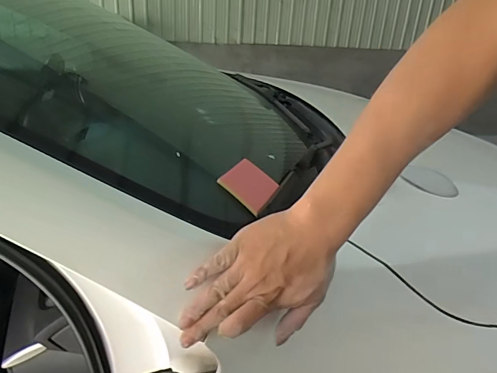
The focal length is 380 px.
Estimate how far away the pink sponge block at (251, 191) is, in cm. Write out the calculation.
Edge pixels: (226, 172), (265, 206)
Real size ≈ 7.4 cm
Size in pixels = √((265 - 226)² + (206 - 172)²) = 52 px
Depth = focal length × real size / size in pixels = 380 × 7.4 / 52 = 54.1 cm
